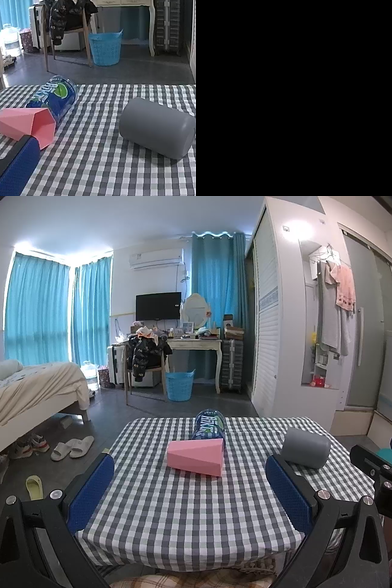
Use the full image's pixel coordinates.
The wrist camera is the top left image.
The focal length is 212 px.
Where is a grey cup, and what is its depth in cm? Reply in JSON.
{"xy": [158, 132], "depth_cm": 28.5}
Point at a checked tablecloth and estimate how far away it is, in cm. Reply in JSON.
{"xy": [129, 189], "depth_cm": 24.9}
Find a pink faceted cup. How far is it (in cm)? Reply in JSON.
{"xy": [25, 124], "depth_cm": 28.9}
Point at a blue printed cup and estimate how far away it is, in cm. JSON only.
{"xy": [57, 96], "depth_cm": 37.6}
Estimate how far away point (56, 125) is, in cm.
36.3
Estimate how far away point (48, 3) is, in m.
1.748
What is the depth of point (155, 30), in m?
2.397
